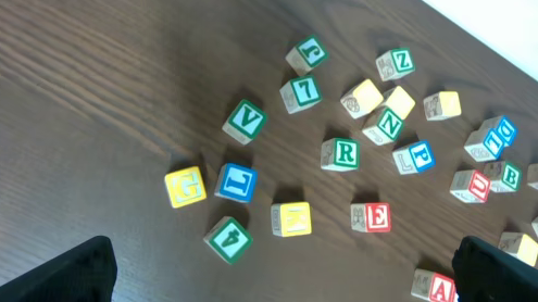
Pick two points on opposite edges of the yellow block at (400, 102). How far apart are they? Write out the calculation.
Actual size ≈ 3.5 cm
Opposite edges: (386, 92), (411, 110)
Size in pixels = √((411 - 386)² + (110 - 92)²) = 31 px
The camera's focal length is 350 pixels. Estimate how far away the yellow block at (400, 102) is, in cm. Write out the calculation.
Distance from the camera = focal length × actual size / size in pixels = 350 × 3.5 / 31 = 39.5 cm
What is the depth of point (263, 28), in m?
0.400
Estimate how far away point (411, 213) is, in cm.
41.8
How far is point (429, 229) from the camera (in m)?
0.422
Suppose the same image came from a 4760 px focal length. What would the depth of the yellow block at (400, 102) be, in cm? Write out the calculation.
Distance from the camera = focal length × actual size / size in pixels = 4760 × 3.5 / 31 = 537.4 cm
